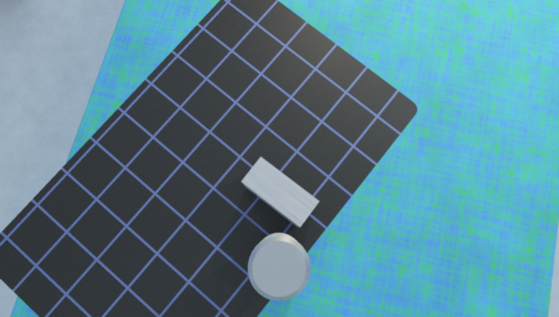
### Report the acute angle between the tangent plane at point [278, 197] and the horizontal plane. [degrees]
0°

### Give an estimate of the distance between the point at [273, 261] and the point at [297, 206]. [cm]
9.3 cm

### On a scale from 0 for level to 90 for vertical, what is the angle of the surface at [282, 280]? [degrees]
0°

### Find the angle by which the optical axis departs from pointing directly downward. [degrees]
10°

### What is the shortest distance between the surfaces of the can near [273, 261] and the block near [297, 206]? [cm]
1.3 cm

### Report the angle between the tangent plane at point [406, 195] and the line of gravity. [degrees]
90°

